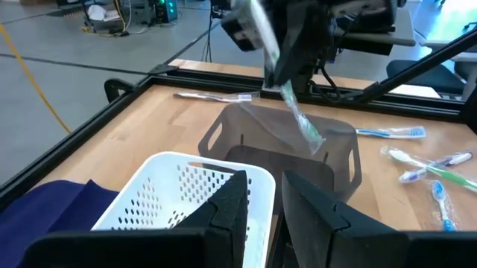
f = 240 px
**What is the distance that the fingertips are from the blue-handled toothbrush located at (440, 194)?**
36.8 centimetres.

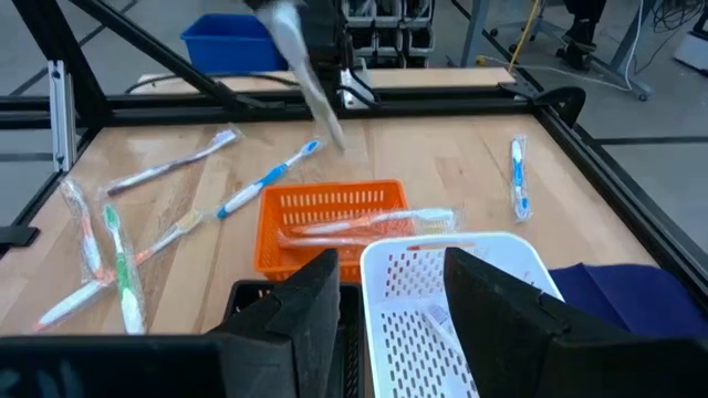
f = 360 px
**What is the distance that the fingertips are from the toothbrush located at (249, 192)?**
37.3 centimetres.

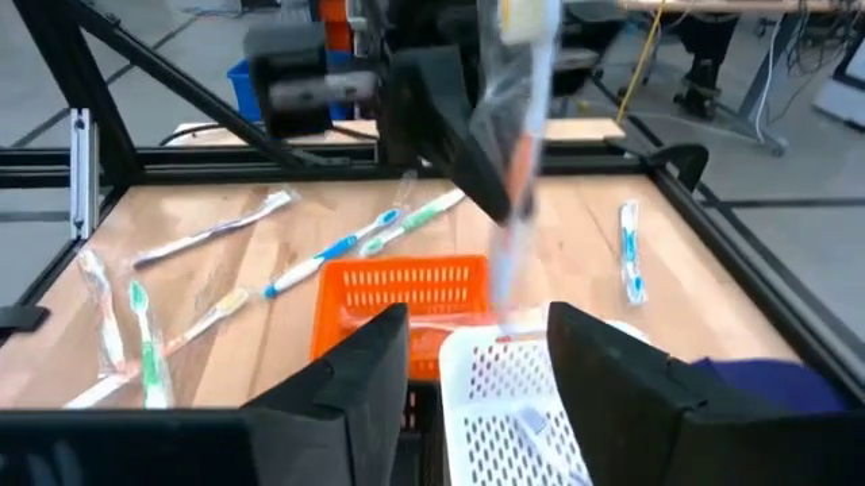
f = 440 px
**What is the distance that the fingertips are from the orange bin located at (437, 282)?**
30.5 centimetres.

